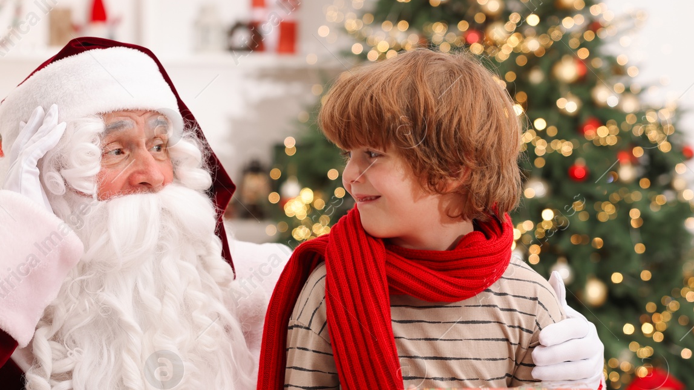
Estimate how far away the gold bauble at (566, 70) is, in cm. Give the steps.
Endpoints: (552, 69), (584, 69)
True span: about 12.7 cm
Span in pixels = 584 - 552 = 32 px
Focal length: about 800 px
Depth = focal length * true span / span in pixels = 800 * 12.7 / 32 = 317.5 cm
